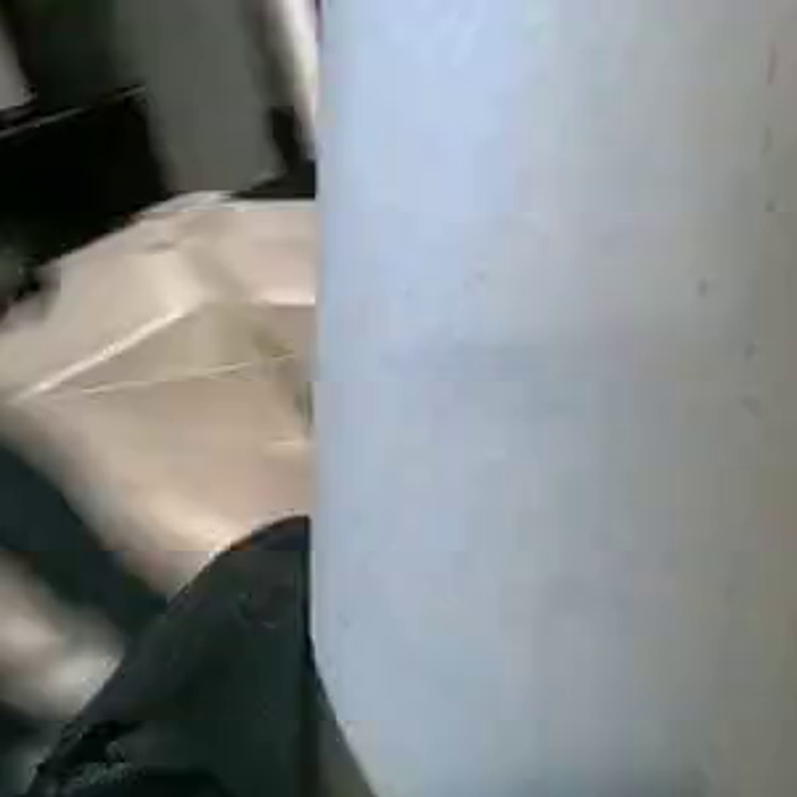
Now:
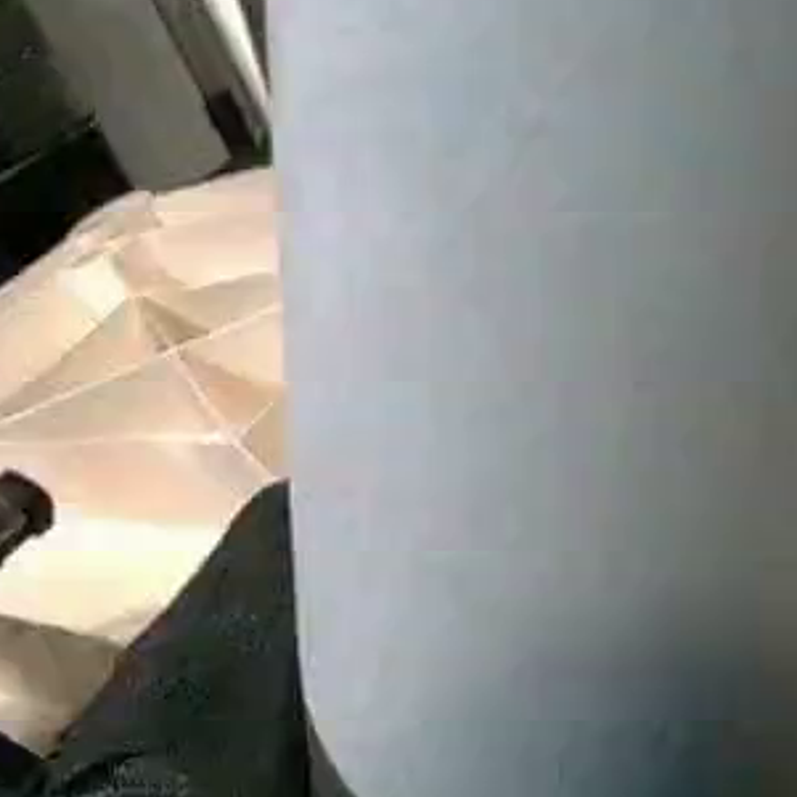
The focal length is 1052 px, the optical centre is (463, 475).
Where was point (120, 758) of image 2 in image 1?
on the gripper
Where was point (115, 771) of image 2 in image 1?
on the gripper
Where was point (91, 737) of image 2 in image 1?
on the gripper
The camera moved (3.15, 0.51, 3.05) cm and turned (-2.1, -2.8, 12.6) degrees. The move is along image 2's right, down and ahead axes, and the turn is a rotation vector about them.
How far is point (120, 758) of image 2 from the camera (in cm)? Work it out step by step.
In image 1: it moves with the camera, so can't triangulate
Depth ~ 6.3 cm
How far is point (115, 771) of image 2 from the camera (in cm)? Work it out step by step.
In image 1: it moves with the camera, so can't triangulate
Depth ~ 6.2 cm
